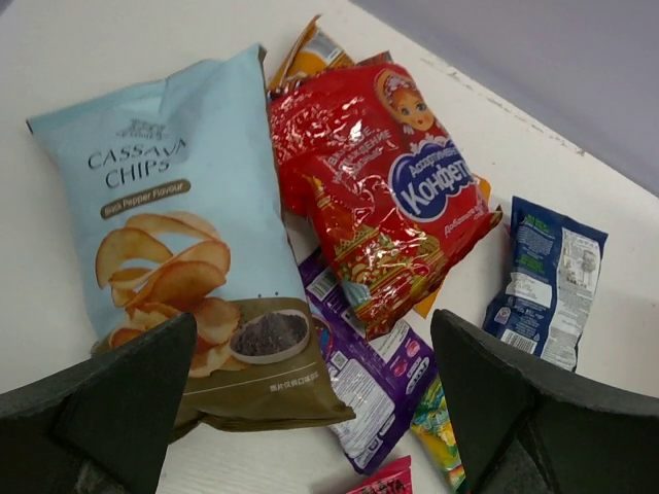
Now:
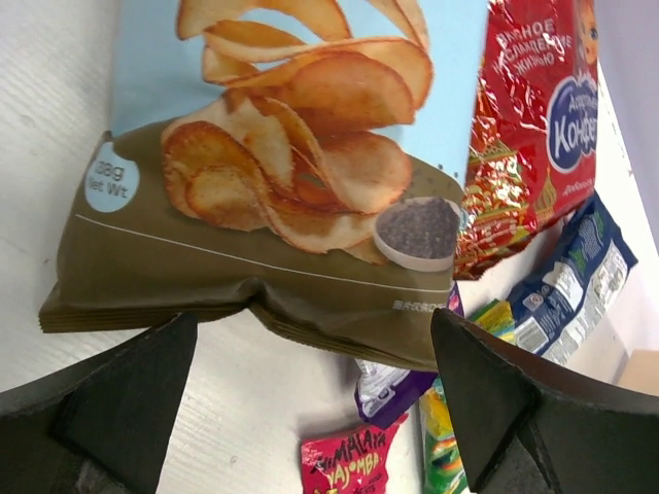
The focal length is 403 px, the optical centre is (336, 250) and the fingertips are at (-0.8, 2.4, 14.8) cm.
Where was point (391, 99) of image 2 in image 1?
[206, 276]
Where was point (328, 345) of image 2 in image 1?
[262, 426]
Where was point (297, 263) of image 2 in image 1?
[199, 386]
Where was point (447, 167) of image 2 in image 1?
[266, 293]
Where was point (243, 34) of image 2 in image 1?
[125, 276]
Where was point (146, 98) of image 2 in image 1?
[98, 323]
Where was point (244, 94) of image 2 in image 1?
[134, 307]
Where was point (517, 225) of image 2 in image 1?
[412, 275]
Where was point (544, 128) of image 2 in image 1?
[393, 201]
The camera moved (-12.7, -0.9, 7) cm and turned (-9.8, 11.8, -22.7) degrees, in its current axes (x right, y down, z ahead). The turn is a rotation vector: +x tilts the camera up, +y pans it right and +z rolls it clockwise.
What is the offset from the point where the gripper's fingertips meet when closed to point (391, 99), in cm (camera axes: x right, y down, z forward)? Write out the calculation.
In image 1: (206, 276)
Lens distortion: small
Without the rotation = (206, 276) rotated by (9.8, -11.8, 22.7) degrees = (120, 132)
Parallax in x = 120 - 391 = -271 px
Pixels from centre = 120 - 336 = -216 px
Depth = (focal length * move right - pixels from centre * move ahead) / parallax = (403 * (-12.7) - (-216) * 7) / (-271) = (-5118.1 - (-1512)) / (-271) = -3606.1 / (-271) = 13.3 cm
Right of the camera = (x - centre x) * depth / focal length = (391 - 336) * 13.3 / 403 = 1.8 cm
Down from the camera = (y - centre y) * depth / focal length = (99 - 250) * 13.3 / 403 = -5.0 cm
Offset = (right, down, depth) - fingertips = (1.8, -5.0, 13.3) - (-0.8, 2.4, 14.8) = (2.6, -7.4, -1.5) cm
Between the fingers? no
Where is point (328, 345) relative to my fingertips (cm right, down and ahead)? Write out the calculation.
In image 1: (262, 426)
Lens distortion: small
Without the rotation = (262, 426) rotated by (9.8, -11.8, 22.7) degrees = (128, 302)
Parallax in x = 128 - 328 = -200 px
Pixels from centre = 128 - 336 = -208 px
Depth = (focal length * move right - pixels from centre * move ahead) / parallax = (403 * (-12.7) - (-208) * 7) / (-200) = (-5118.1 - (-1456)) / (-200) = -3662.1 / (-200) = 18.3 cm
Right of the camera = (x - centre x) * depth / focal length = (328 - 336) * 18.3 / 403 = -0.4 cm
Down from the camera = (y - centre y) * depth / focal length = (345 - 250) * 18.3 / 403 = 4.3 cm
Offset = (right, down, depth) - fingertips = (-0.4, 4.3, 18.3) - (-0.8, 2.4, 14.8) = (0.4, 1.9, 3.5) cm
Between the fingers? no
